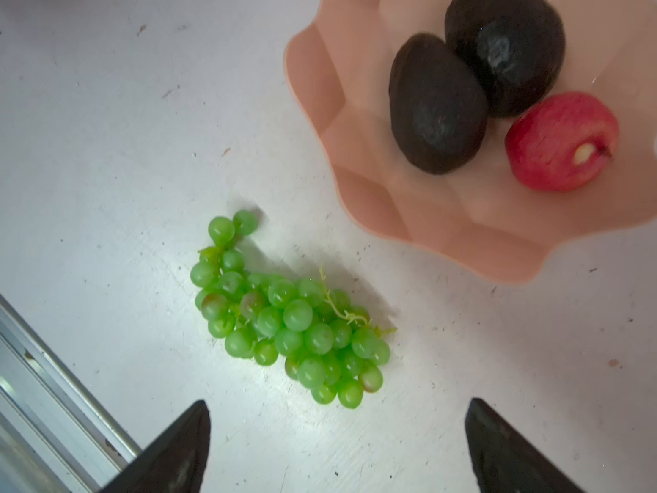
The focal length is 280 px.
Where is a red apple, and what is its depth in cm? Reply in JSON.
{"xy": [559, 141], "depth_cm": 16.6}
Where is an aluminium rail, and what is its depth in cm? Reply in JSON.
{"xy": [31, 351], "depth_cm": 23.7}
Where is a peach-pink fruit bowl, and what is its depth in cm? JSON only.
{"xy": [493, 246], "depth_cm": 18.6}
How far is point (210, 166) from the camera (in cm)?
23.6
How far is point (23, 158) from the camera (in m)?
0.239
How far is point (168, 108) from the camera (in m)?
0.237
